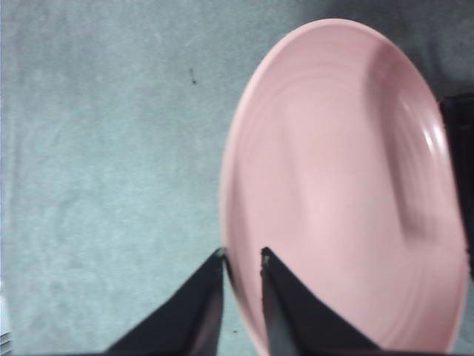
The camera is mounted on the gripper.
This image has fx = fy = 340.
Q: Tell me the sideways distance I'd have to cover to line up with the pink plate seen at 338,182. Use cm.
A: right by 5.1 centimetres
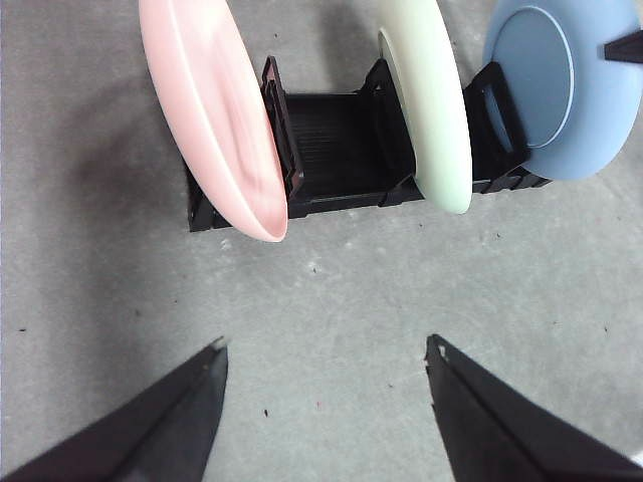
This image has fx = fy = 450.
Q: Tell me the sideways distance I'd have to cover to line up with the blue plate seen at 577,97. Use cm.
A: right by 19.7 centimetres
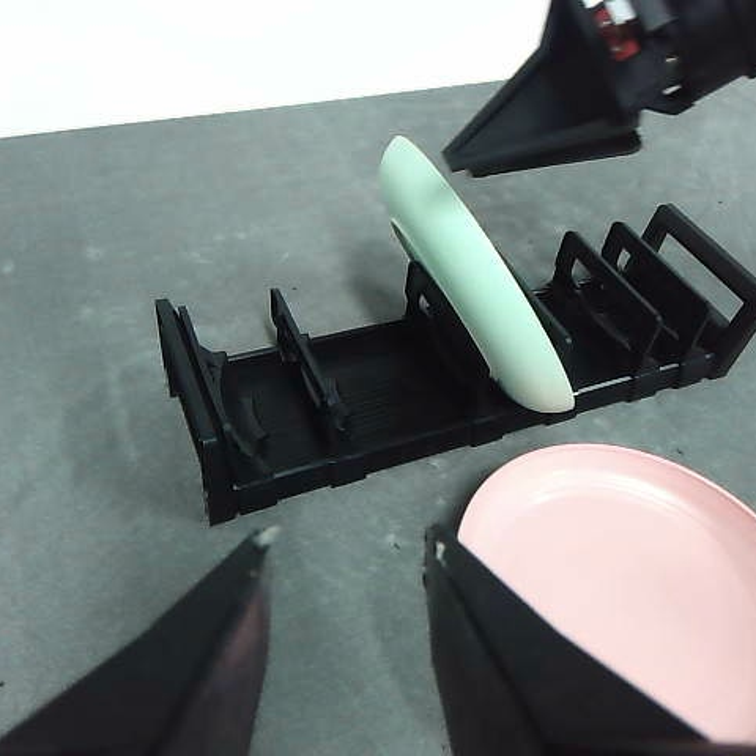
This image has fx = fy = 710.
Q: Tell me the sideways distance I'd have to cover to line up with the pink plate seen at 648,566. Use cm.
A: right by 17.4 centimetres
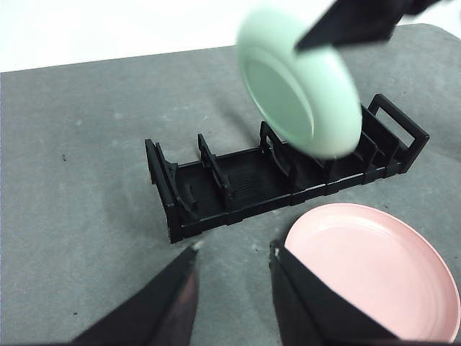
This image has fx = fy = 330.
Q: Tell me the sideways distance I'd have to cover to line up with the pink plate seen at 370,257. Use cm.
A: right by 17.3 centimetres
